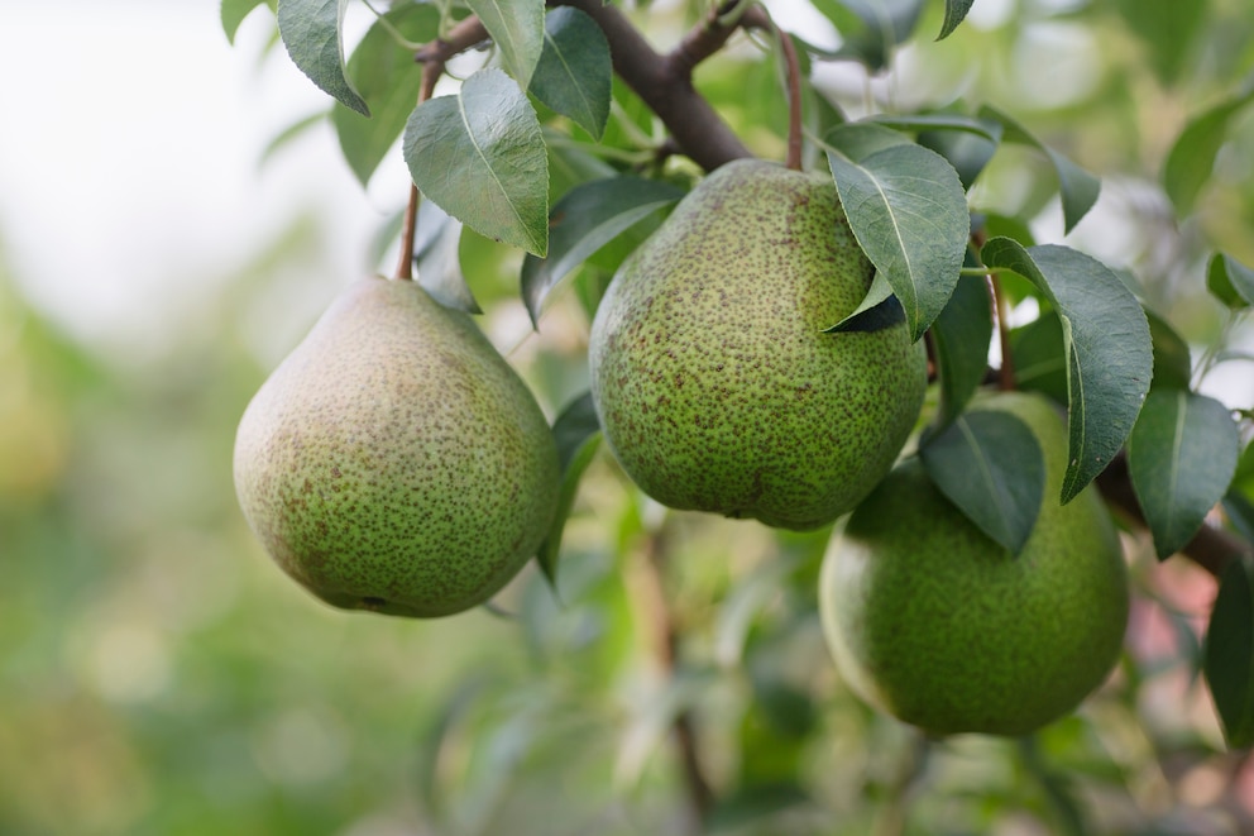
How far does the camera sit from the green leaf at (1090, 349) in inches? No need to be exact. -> 16
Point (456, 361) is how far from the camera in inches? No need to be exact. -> 18
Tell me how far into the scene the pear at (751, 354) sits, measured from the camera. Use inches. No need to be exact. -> 17
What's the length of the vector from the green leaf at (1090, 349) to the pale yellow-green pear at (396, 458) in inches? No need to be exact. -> 7
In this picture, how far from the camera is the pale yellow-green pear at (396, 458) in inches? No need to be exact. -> 17
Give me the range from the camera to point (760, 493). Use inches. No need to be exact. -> 17
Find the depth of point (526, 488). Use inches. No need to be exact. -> 18
